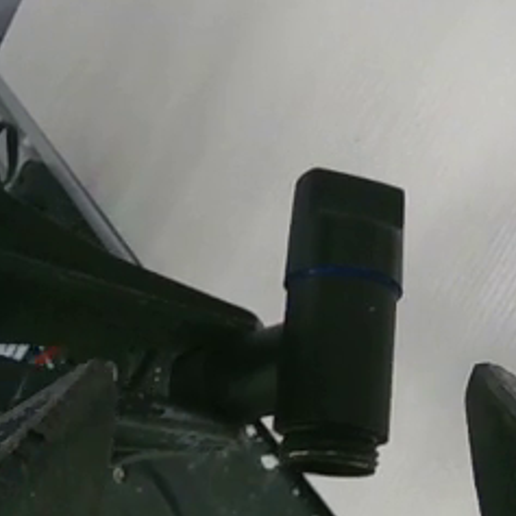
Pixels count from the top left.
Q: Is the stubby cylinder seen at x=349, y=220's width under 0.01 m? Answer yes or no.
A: No.
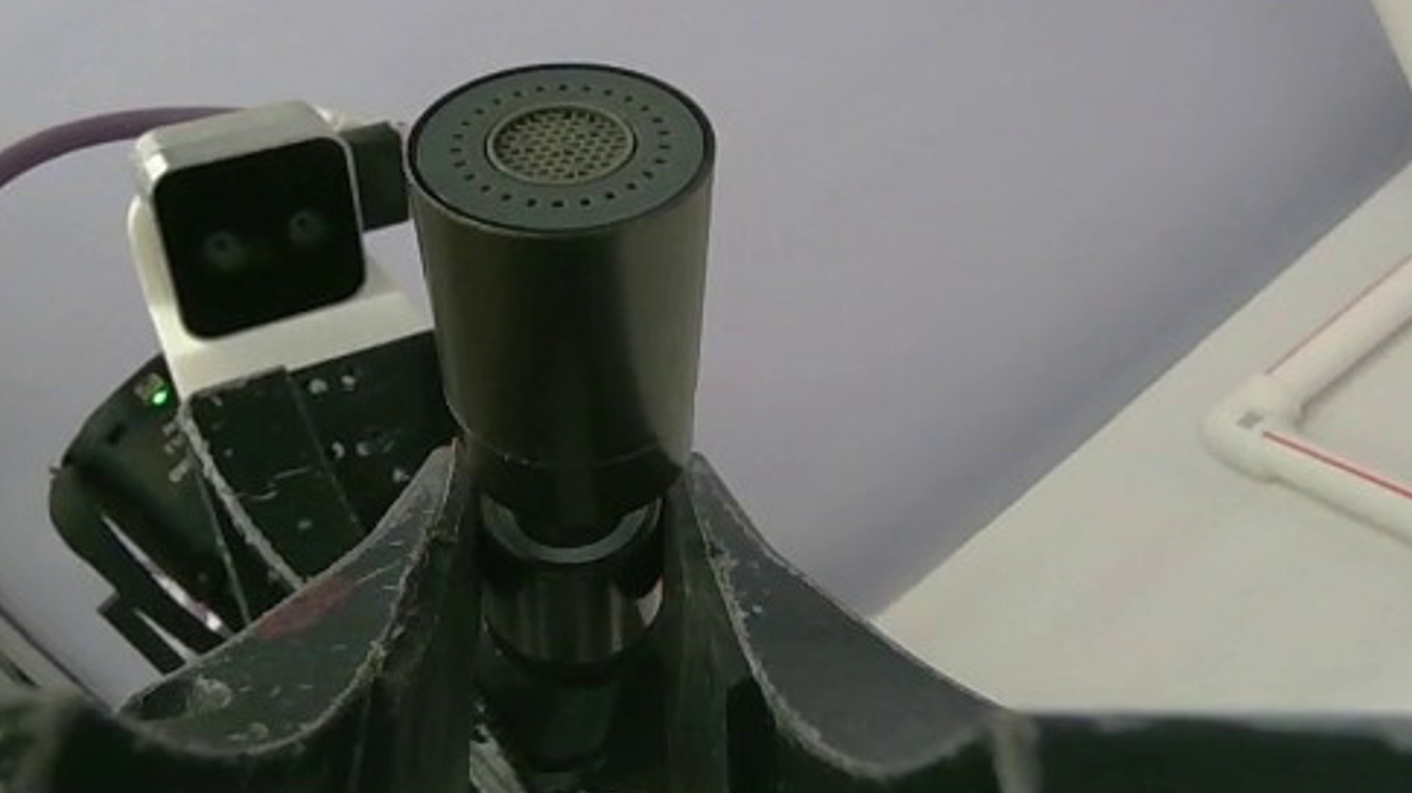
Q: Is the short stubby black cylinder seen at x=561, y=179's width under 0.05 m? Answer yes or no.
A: Yes.
